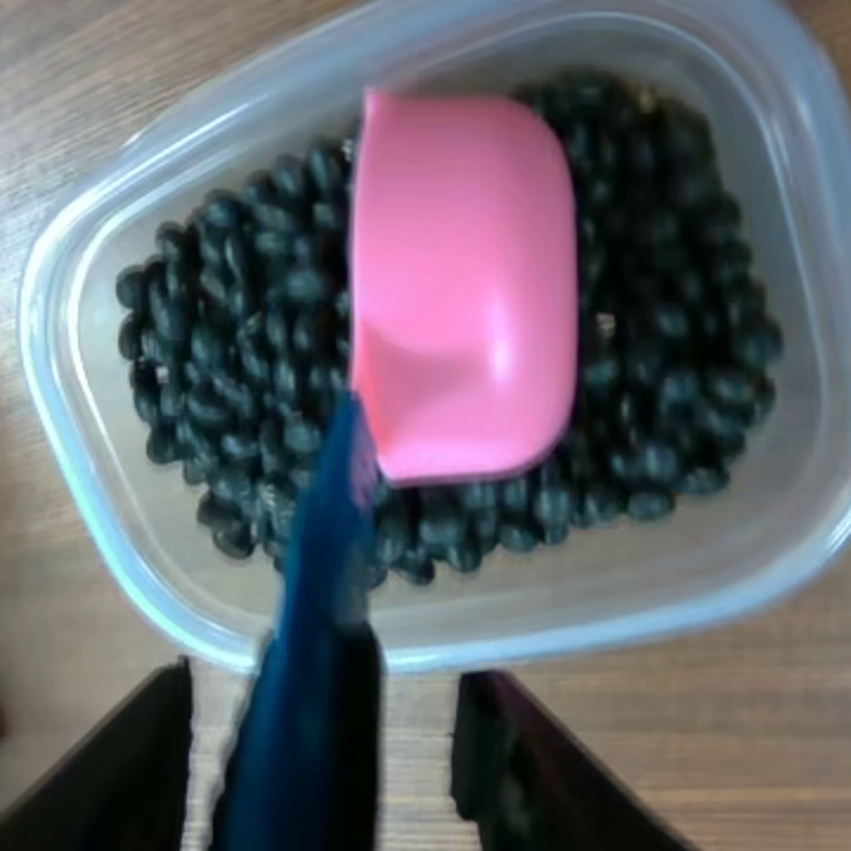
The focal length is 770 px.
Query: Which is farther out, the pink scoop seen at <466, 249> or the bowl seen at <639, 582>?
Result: bowl
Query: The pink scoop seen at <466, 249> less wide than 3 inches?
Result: Yes
